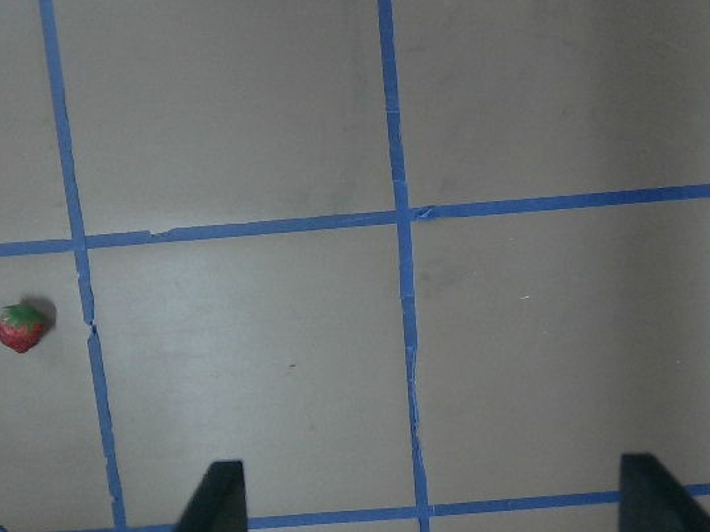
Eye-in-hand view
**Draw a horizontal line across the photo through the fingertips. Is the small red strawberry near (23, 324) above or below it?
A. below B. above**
B.

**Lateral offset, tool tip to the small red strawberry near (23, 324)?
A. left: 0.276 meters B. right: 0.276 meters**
A.

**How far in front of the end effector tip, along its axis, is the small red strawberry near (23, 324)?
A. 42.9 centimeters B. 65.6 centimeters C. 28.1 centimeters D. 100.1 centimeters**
C.

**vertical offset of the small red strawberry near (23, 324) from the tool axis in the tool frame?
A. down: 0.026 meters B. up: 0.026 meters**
A.

